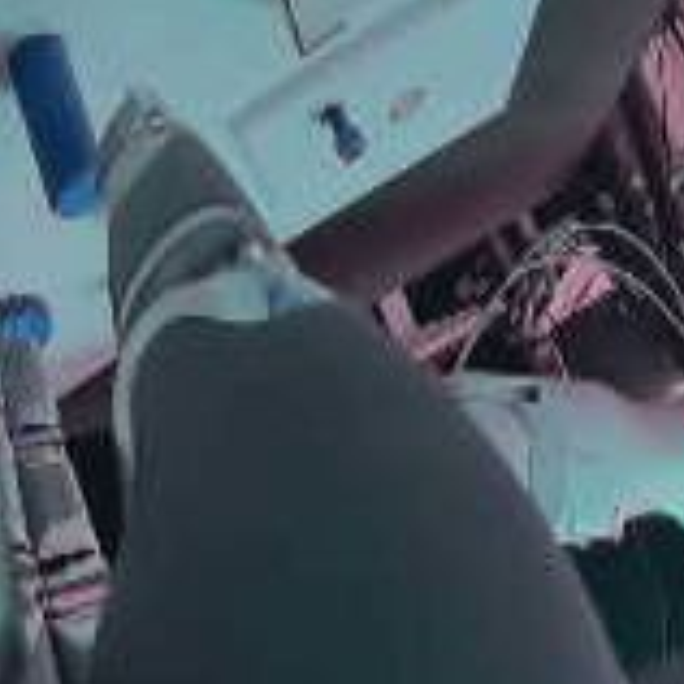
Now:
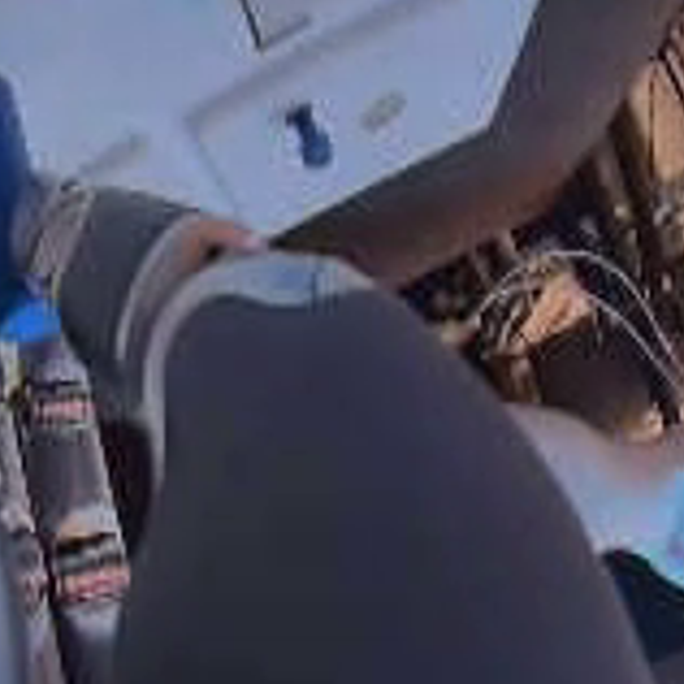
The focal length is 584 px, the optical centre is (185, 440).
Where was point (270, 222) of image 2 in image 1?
[304, 215]
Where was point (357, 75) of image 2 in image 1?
[384, 73]
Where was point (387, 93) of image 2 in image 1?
[410, 87]
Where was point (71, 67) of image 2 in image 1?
[130, 79]
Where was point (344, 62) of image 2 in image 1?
[373, 61]
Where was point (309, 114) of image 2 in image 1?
[341, 112]
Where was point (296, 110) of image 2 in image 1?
[330, 108]
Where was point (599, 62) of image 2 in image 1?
[603, 43]
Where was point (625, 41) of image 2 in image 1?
[627, 19]
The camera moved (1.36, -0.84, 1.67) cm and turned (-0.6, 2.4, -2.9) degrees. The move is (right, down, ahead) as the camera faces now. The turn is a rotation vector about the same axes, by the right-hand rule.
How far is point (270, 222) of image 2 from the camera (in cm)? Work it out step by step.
In image 1: (304, 215)
Lens distortion: too large to triangulate
Depth by eye ≈ 33.2 cm
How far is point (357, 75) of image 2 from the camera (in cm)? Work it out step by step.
In image 1: (384, 73)
Lens distortion: too large to triangulate
Depth by eye ≈ 21.4 cm
